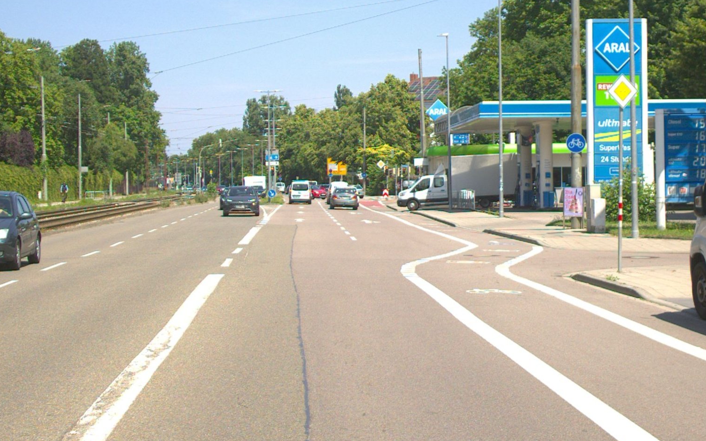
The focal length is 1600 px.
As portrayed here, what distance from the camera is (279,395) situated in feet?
37.6

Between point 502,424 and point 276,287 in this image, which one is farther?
point 276,287

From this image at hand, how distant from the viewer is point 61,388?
11856mm

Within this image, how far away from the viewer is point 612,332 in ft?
53.8

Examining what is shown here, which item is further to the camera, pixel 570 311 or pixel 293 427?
pixel 570 311

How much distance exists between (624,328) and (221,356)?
16.7ft

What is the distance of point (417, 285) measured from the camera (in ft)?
76.1

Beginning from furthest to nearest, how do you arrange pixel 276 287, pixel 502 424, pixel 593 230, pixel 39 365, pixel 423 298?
pixel 593 230 → pixel 276 287 → pixel 423 298 → pixel 39 365 → pixel 502 424

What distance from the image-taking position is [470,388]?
38.6ft

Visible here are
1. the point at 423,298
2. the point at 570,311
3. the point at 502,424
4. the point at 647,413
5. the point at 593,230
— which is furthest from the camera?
the point at 593,230

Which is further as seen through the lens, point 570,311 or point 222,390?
point 570,311

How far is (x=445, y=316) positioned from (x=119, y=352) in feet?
16.3

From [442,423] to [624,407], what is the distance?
60.0 inches

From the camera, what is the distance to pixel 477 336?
15913 mm

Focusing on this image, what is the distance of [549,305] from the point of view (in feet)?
64.9

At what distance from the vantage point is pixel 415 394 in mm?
11477

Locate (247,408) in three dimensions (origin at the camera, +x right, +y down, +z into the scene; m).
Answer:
(-0.70, 1.25, 10.70)

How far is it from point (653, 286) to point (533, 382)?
34.6ft

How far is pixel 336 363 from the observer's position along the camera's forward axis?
43.7 ft

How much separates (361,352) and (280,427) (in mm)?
4284

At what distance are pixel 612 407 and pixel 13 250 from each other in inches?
803

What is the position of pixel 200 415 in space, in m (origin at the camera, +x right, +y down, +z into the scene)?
(-1.00, 1.27, 10.51)

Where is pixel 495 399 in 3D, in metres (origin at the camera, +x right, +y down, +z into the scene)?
(1.00, 1.26, 11.28)
